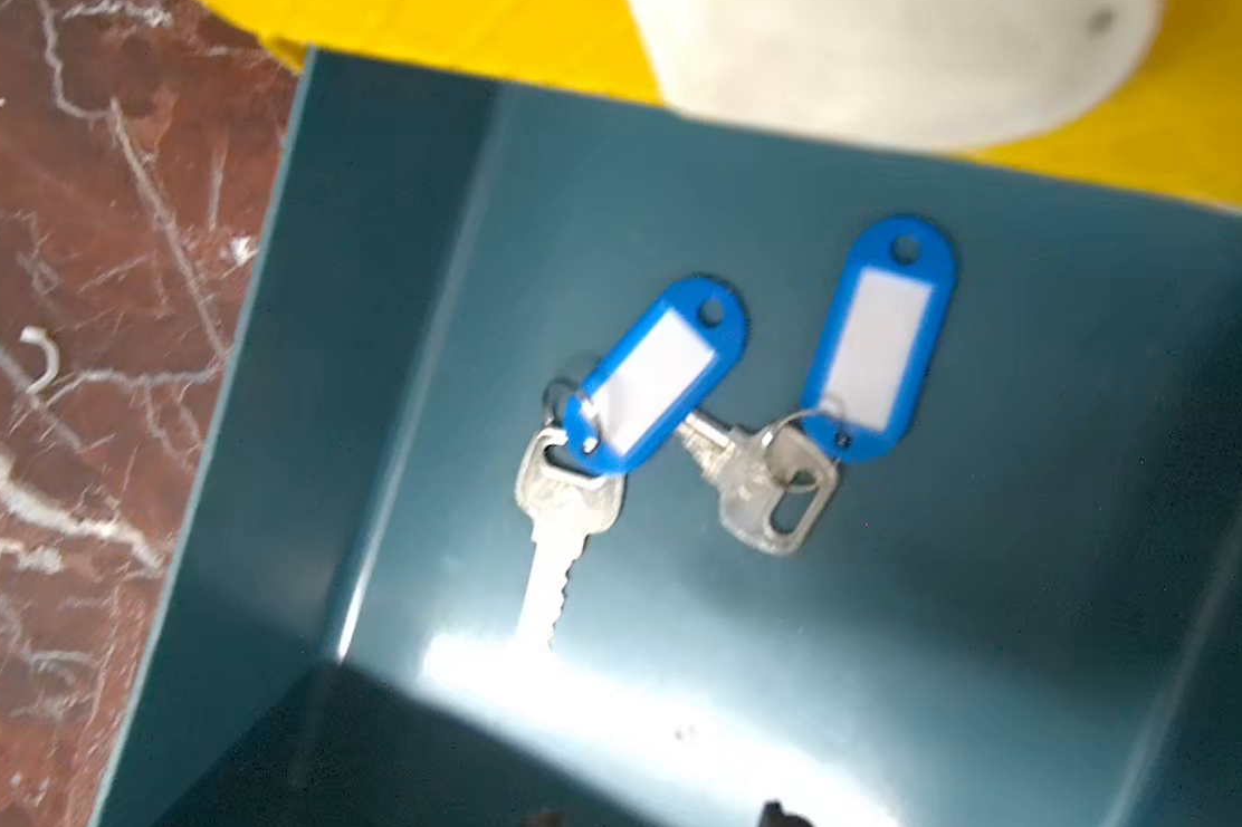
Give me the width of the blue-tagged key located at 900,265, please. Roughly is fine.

0.02 m.

